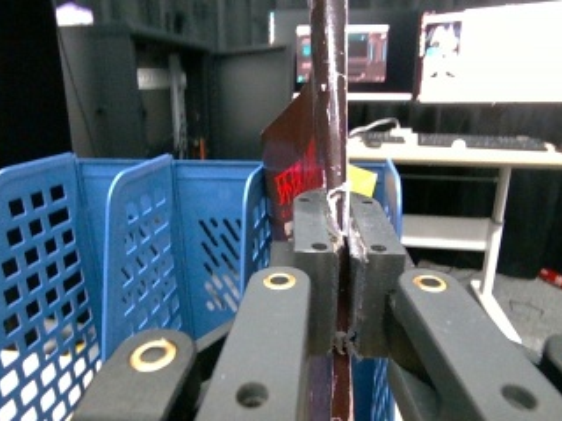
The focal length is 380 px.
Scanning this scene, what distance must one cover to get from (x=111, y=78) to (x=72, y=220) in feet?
3.971

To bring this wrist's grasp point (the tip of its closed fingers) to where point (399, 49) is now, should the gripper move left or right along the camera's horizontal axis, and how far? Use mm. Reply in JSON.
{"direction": "right", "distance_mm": 471}

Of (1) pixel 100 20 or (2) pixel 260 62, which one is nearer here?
(2) pixel 260 62

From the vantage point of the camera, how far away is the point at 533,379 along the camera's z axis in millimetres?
49

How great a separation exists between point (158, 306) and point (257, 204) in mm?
119

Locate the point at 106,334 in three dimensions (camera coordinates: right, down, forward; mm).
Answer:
(-102, 73, 229)

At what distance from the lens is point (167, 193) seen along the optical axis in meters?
0.298

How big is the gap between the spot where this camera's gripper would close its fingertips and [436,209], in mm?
1886

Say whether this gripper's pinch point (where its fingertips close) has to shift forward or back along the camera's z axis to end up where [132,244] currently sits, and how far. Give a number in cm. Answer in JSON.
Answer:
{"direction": "forward", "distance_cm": 15.2}

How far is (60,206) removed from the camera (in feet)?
0.986

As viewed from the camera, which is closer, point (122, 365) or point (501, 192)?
point (122, 365)

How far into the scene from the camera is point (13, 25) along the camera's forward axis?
1.152 m

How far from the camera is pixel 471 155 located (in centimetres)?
126.8

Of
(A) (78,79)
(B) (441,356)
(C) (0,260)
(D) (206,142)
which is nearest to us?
(B) (441,356)

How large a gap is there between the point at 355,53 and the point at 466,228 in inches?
36.47

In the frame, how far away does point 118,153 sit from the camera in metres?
1.442

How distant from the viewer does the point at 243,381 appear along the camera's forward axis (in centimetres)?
5.1

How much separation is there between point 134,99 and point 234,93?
1.625ft

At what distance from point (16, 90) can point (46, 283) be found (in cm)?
119.0

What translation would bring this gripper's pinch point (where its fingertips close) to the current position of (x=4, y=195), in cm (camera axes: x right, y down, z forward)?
(-19.3, -1.8, 14.2)

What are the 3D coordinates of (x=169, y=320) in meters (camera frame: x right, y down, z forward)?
(-0.088, 0.087, 0.307)

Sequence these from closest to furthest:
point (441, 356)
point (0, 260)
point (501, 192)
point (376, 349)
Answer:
point (441, 356), point (376, 349), point (0, 260), point (501, 192)

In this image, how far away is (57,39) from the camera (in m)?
1.166

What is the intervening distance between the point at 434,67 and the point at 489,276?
953 mm

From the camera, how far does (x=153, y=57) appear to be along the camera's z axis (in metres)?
1.835

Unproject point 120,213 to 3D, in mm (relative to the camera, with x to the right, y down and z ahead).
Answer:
(-98, 2, 239)

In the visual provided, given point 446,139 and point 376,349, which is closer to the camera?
point 376,349
